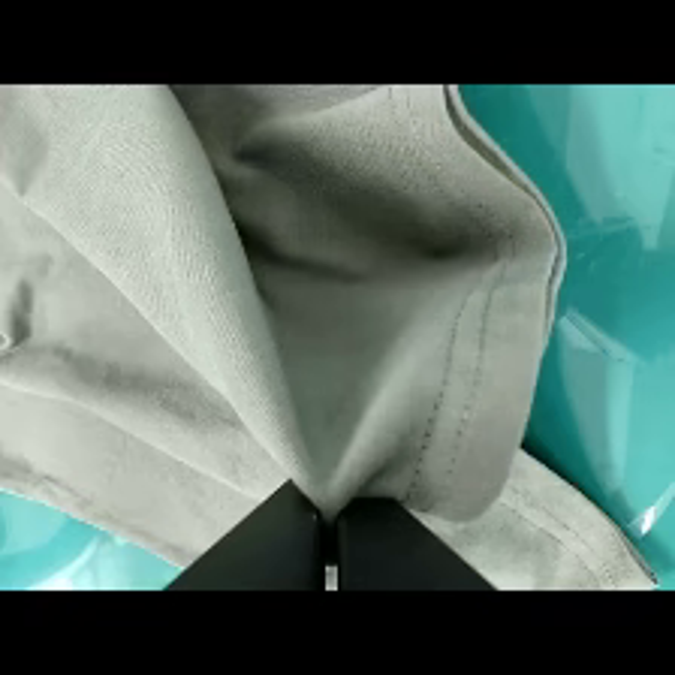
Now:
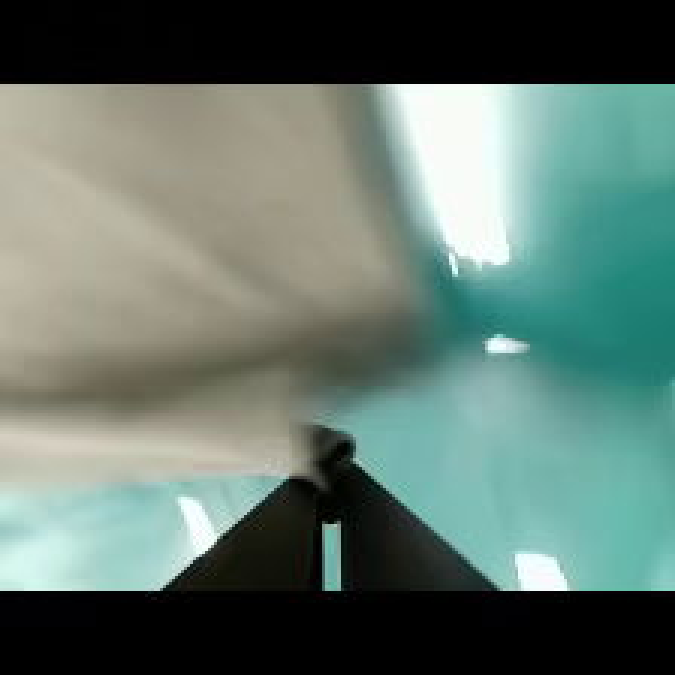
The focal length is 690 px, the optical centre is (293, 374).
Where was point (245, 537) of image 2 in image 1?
on the gripper
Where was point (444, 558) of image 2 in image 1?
on the gripper
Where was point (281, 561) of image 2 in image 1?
on the gripper
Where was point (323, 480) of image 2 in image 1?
on the gripper
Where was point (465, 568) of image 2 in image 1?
on the gripper
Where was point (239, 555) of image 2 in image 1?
on the gripper
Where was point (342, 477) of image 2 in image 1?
on the gripper
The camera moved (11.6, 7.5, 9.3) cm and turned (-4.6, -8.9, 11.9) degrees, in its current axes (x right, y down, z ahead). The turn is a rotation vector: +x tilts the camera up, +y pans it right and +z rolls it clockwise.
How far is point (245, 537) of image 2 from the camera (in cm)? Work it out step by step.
Same point in image 1: it moves with the camera, so can't triangulate
Depth ≈ 12.1 cm
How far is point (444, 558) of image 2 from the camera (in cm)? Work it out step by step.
Same point in image 1: it moves with the camera, so can't triangulate
Depth ≈ 11.1 cm
